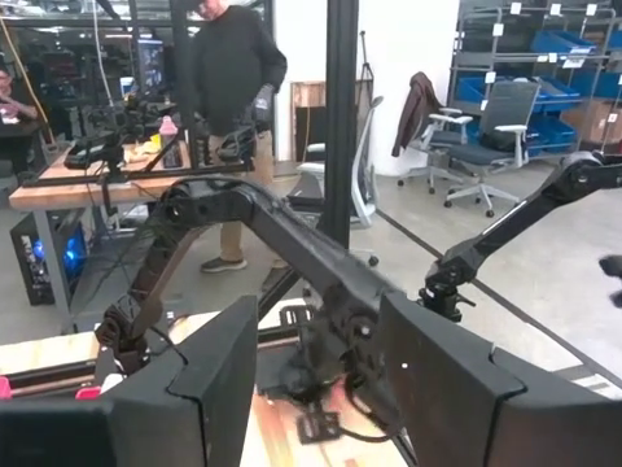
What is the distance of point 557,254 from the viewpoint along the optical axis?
3.262m

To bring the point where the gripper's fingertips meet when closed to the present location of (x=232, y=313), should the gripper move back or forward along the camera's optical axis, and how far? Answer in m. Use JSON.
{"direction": "back", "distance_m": 0.020}

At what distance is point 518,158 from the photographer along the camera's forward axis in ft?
13.413

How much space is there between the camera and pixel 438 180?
5056 mm

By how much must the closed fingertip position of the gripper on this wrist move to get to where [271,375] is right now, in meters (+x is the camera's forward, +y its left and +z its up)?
(0.421, 0.054, -0.161)

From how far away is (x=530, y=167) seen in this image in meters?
5.258

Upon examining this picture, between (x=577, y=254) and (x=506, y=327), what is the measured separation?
128.4 cm

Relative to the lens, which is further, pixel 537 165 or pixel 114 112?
pixel 537 165

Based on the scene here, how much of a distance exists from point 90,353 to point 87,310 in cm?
174.3

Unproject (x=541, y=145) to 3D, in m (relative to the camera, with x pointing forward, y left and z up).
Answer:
(5.076, -2.691, 1.027)

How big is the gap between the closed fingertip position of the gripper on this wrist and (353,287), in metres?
0.346

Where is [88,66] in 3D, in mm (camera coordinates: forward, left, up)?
(3923, 2156, 1615)

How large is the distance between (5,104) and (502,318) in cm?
457.2

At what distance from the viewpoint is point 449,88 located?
495.8 cm

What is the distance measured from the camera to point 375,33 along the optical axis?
463.0 centimetres

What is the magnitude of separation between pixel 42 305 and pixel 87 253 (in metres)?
0.476

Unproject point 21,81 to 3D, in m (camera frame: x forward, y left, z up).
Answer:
(3.927, 2.849, 1.499)

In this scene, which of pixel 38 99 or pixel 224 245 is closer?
pixel 224 245

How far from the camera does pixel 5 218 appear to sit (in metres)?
3.936

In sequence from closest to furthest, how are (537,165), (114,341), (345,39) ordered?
(345,39), (114,341), (537,165)

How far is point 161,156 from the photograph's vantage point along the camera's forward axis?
2050 mm

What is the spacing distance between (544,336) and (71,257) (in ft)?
9.154

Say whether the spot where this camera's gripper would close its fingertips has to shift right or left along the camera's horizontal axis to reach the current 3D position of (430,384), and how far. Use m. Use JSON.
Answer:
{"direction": "right", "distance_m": 0.019}

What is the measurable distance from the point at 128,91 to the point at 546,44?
4.471m

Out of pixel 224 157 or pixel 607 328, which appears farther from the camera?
pixel 607 328

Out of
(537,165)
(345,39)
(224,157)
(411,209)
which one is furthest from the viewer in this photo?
(537,165)

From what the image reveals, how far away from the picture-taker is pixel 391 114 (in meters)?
4.991
